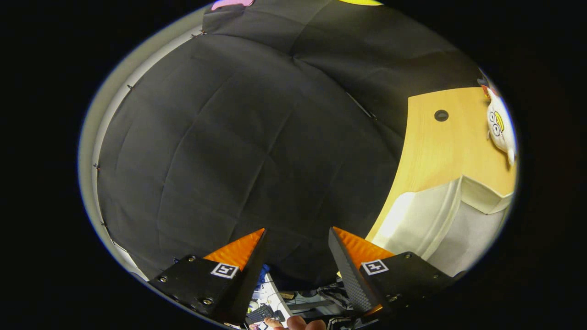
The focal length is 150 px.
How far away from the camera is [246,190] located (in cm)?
63.8

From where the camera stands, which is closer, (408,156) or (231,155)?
(408,156)

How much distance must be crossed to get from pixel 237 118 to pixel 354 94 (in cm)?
64.3

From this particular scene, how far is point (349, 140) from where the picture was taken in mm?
758

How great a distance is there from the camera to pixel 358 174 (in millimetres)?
800

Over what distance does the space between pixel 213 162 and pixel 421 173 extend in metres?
0.760

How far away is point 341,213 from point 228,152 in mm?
695

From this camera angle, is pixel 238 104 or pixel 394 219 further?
pixel 238 104

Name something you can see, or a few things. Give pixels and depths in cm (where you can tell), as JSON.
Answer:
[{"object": "wooden table", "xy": [435, 146]}, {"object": "white storage box", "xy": [435, 220]}, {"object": "cluttered desk", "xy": [275, 298]}, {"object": "black cloth wall", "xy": [238, 137], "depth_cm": 60.4}, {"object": "white plush toy", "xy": [500, 128]}]

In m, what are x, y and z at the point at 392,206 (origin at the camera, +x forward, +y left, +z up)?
(0.366, -0.278, -0.120)

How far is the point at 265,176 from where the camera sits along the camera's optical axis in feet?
2.162

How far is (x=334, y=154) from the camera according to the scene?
0.743m

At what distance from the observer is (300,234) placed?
29.10 inches

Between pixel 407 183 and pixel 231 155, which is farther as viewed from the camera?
pixel 231 155

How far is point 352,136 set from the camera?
2.490 ft

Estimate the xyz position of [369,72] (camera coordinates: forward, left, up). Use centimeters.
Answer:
(47.4, -32.5, 51.1)

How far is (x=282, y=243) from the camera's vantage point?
0.715 metres

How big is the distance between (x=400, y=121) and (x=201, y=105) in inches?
41.55
